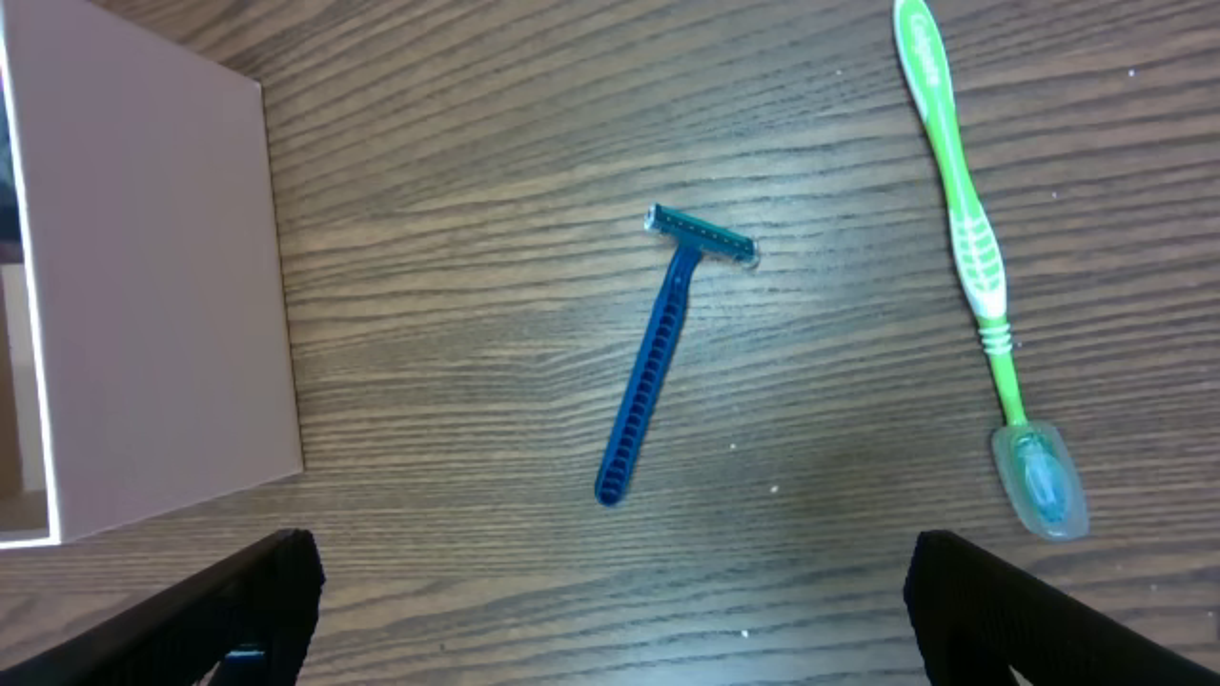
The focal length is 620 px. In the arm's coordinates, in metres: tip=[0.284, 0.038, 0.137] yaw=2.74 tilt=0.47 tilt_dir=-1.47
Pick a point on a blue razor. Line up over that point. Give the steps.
Blue razor: pixel (660, 363)
Spot straight below the gripper: (698, 425)
Gap right in the picture: about -0.015 m
Gap up in the picture: about 0.024 m
Picture right, in the arm's axes = (cos(yaw), sin(yaw)) = (cos(2.74), sin(2.74)) = (-0.920, 0.391)
Picture up, in the arm's axes = (-sin(yaw), cos(yaw)) = (-0.391, -0.920)
Move = gap right * picture right + gap up * picture up = -0.015 * (-0.920, 0.391) + 0.024 * (-0.391, -0.920) = (0.004, -0.028) m
Target = tip + move = (0.284, 0.038) + (0.004, -0.028) = (0.288, 0.010) m
Distance to move = sqrt(0.004^2 + (-0.028)^2) = 0.028 m
Lined up before moving (within 0.02 m)? 0.028 >= 0.02, so no
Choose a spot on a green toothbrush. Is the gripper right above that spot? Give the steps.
Green toothbrush: pixel (973, 246)
Spot straight below the gripper: (698, 425)
Gap right in the picture: about 0.091 m
Gap up in the picture: about 0.066 m
Picture right, in the arm's axes = (cos(yaw), sin(yaw)) = (cos(2.74), sin(2.74)) = (-0.920, 0.391)
Picture up, in the arm's axes = (-sin(yaw), cos(yaw)) = (-0.391, -0.920)
Move = gap right * picture right + gap up * picture up = 0.091 * (-0.920, 0.391) + 0.066 * (-0.391, -0.920) = (-0.110, -0.025) m
Target = tip + move = (0.284, 0.038) + (-0.110, -0.025) = (0.174, 0.013) m
Distance to move = sqrt((-0.110)^2 + (-0.025)^2) = 0.113 m
Lined up (within 0.02 m)? 0.113 >= 0.02, so no
